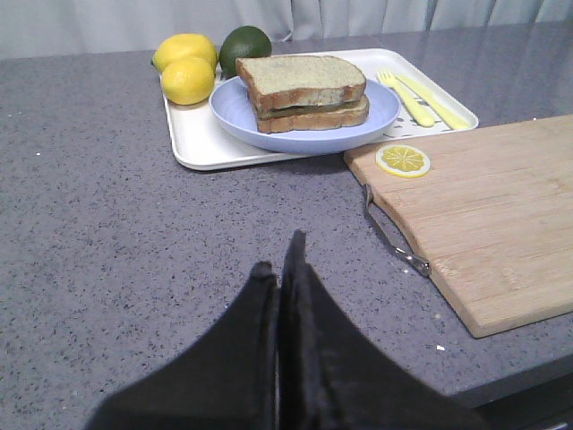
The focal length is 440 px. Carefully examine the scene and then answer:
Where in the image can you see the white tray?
[192,148]

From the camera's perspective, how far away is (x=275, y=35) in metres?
0.78

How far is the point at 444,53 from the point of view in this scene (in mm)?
771

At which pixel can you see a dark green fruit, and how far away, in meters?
[243,43], 0.603 meters

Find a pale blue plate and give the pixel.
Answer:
(234,121)

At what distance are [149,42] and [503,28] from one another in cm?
68.7

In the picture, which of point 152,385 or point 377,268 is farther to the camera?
point 377,268

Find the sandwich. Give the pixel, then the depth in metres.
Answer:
(304, 94), 0.476 metres

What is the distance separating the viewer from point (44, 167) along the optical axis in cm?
46.3

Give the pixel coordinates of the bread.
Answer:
[300,75]

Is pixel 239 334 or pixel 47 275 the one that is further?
pixel 47 275

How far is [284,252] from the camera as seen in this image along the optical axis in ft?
1.25

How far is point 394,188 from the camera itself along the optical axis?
1.416ft

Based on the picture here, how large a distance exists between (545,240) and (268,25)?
0.57 m

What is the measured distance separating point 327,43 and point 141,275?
1.891 ft

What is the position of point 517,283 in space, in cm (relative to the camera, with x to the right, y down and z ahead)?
(17.9, 6.9, 34.5)

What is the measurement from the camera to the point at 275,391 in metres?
0.09

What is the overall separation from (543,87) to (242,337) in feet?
2.43

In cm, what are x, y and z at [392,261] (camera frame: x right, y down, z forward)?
(9.1, 5.7, 37.8)

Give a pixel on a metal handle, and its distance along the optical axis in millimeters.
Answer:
(394, 236), 396 millimeters

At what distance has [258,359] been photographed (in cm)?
7.3

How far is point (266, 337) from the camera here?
3.36 inches

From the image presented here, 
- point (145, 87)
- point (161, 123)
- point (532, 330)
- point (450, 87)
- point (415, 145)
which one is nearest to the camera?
point (532, 330)
